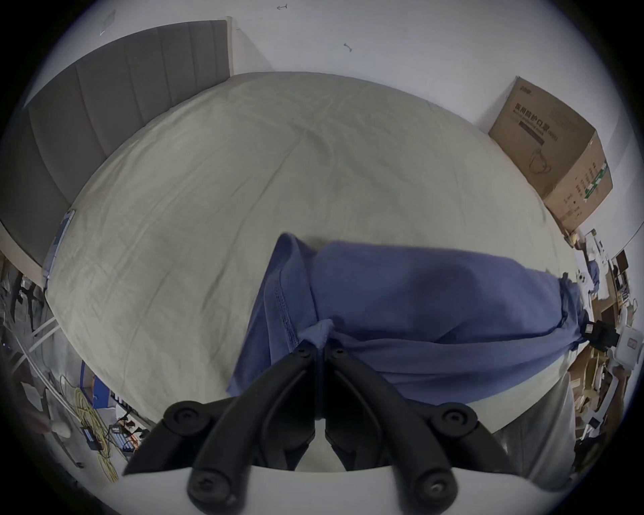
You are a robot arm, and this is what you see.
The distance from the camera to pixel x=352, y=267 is 15.0 cm.
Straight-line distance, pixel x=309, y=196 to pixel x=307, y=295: 10.4 cm.
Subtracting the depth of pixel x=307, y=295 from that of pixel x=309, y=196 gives 5.3 cm.
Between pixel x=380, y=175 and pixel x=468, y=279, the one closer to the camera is pixel x=468, y=279.
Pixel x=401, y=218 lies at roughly 18.9 cm from the camera.
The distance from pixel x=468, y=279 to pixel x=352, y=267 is 12.6 cm.
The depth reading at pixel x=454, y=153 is 31.7 cm.
